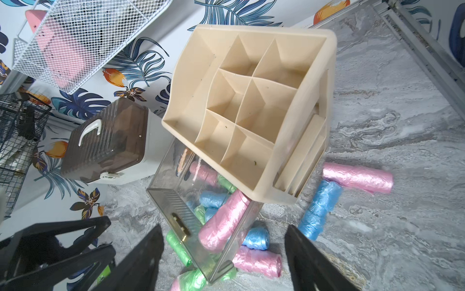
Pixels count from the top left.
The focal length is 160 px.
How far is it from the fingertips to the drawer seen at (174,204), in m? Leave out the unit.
0.238
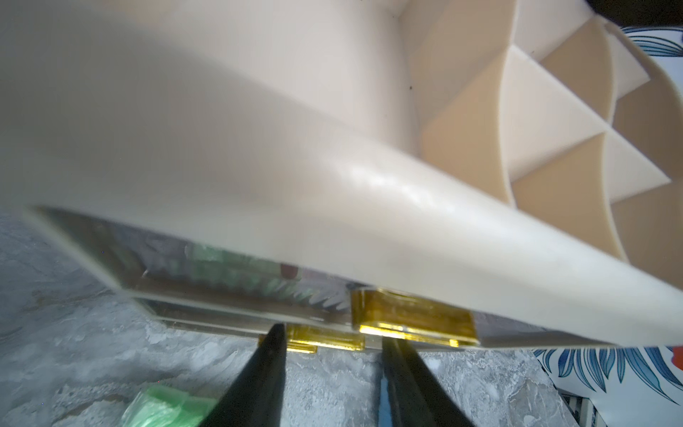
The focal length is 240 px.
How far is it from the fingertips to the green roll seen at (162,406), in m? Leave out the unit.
0.158
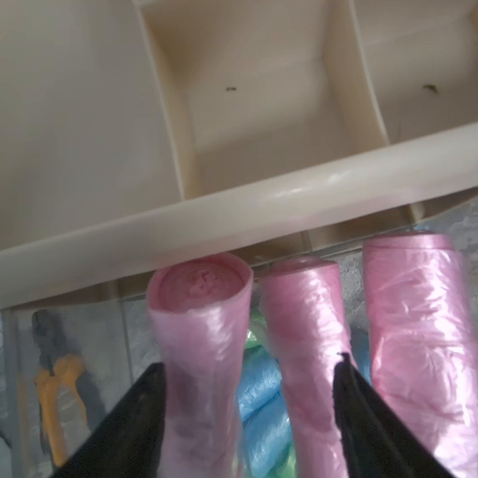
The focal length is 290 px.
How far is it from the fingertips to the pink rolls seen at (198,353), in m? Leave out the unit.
0.022
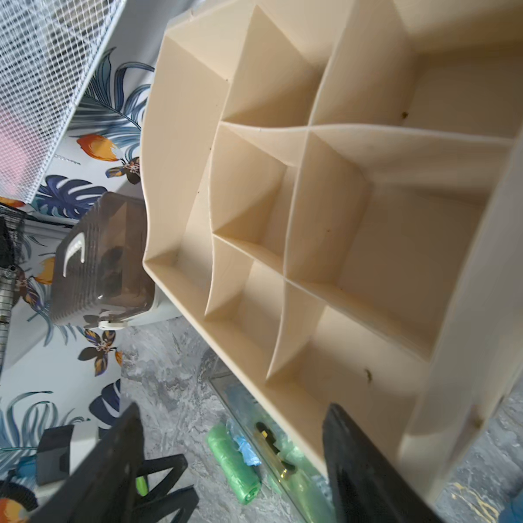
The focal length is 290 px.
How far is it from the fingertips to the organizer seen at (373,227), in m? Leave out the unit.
0.090
